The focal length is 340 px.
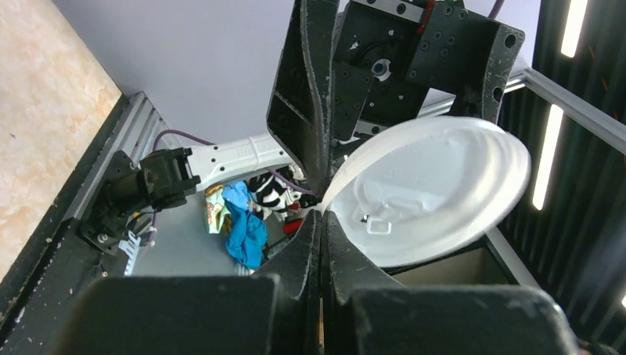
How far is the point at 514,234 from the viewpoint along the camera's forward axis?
388.0cm

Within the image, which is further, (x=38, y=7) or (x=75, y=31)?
(x=75, y=31)

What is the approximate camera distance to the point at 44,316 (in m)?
0.394

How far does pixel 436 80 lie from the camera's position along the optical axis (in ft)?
0.733

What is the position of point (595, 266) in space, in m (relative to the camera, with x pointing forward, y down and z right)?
(2.771, 0.753, 2.383)

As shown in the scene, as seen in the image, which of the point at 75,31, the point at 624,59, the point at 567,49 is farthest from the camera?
the point at 567,49

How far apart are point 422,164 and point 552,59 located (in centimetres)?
289.9

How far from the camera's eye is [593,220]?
8.537ft

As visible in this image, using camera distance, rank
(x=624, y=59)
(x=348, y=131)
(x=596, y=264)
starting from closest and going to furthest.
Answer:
(x=348, y=131) < (x=624, y=59) < (x=596, y=264)

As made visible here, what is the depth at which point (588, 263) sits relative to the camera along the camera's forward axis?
284.1 centimetres

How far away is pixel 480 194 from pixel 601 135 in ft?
2.381

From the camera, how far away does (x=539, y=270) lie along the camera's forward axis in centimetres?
363.8

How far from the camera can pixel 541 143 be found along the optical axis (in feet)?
9.347

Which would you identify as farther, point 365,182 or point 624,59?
point 624,59

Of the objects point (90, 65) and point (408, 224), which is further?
point (90, 65)

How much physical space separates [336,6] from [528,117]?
3.343m

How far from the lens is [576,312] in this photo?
10.709 ft

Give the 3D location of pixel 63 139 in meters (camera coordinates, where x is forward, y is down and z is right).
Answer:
(0.510, -0.058, -0.374)

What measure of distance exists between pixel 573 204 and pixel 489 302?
3.498m

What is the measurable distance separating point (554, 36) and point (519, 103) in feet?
2.657

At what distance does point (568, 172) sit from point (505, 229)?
5.066 feet

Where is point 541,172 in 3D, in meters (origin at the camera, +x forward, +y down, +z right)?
(2.952, -0.050, 2.050)

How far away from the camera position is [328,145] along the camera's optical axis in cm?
16.4
